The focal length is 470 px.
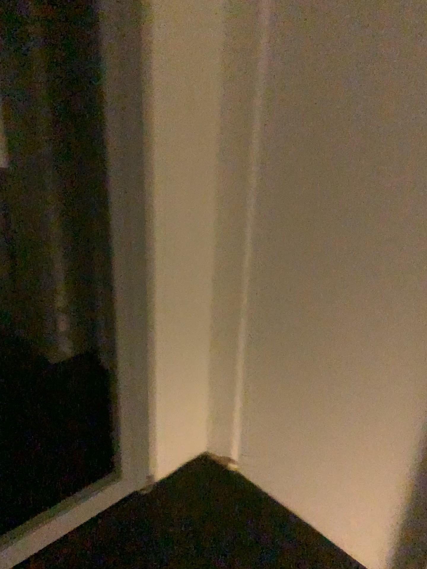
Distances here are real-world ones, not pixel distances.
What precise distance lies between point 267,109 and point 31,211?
1.45 meters

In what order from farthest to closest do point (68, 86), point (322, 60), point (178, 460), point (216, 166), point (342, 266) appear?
1. point (68, 86)
2. point (178, 460)
3. point (216, 166)
4. point (342, 266)
5. point (322, 60)

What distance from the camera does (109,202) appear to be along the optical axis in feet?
4.50

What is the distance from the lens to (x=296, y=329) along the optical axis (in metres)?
1.50

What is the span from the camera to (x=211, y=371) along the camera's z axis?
183 cm

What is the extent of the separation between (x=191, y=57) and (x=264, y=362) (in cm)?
100

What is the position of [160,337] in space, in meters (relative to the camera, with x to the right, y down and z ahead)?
(-0.19, 0.21, 1.70)

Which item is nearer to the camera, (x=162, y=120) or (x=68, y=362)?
(x=162, y=120)

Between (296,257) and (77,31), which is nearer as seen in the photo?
(296,257)

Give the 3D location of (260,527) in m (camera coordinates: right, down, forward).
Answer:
(0.17, 0.88, 1.68)

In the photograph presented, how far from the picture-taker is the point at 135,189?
1425mm

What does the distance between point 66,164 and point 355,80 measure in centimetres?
160

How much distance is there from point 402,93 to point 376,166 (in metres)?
0.18

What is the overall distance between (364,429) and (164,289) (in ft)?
2.54

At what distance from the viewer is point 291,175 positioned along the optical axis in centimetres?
137

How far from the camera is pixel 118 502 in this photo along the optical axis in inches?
69.3

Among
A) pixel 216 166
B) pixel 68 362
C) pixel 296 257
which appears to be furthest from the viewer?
pixel 68 362

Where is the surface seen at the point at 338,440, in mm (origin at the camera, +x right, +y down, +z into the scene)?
(394, 509, 1489)

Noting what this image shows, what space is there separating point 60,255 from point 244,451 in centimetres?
137

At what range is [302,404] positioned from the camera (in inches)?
61.5

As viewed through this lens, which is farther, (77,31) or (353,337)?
(77,31)

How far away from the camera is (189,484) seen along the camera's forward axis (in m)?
1.86

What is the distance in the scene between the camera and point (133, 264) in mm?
1512
